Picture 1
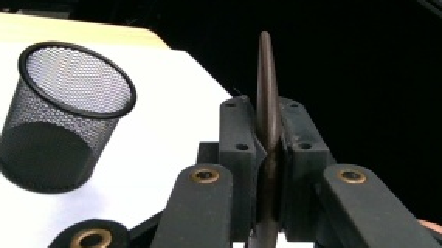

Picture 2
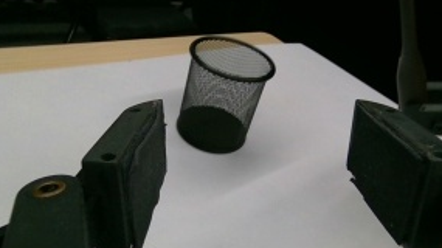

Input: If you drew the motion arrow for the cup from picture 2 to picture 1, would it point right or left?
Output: left
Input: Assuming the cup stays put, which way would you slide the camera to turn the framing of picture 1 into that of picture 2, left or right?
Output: left
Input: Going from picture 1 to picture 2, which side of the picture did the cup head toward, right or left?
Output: right
